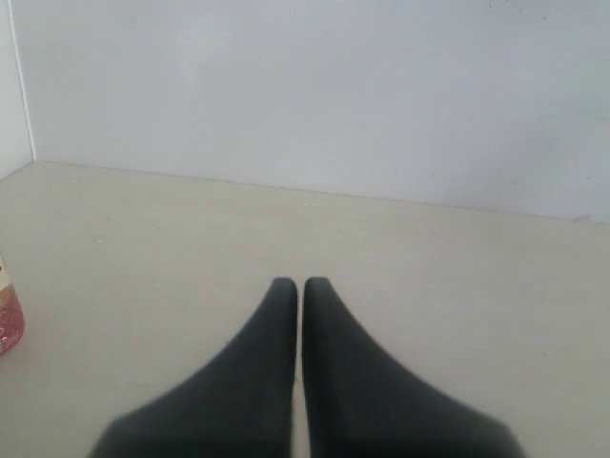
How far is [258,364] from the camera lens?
7.7cm

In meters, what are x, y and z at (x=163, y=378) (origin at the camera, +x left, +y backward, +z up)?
(0.110, -0.371, -0.134)

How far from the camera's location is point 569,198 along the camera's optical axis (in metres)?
0.671

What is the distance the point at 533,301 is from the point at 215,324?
0.325m

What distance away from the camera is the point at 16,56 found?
67.8cm

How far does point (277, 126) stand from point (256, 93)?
0.179 feet

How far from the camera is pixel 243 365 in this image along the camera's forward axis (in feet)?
0.251

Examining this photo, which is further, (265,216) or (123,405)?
(265,216)

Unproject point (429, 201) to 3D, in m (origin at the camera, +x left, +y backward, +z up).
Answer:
(-0.188, -0.702, 0.009)

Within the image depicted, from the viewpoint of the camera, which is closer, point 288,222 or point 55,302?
point 55,302

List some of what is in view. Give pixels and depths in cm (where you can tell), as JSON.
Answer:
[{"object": "side wall", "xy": [10, 94]}, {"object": "desk", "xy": [429, 286], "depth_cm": 50.5}, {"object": "tea bottle", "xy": [9, 320]}, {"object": "back wall", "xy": [333, 94], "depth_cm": 64.0}]

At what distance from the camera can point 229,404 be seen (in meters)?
0.062

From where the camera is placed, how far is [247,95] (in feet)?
2.156

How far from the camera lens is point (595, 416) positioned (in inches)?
14.38

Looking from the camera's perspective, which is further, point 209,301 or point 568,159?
point 568,159

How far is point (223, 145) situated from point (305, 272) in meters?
0.285

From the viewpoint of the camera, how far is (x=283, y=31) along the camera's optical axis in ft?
1.984

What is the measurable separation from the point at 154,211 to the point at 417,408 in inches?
23.59
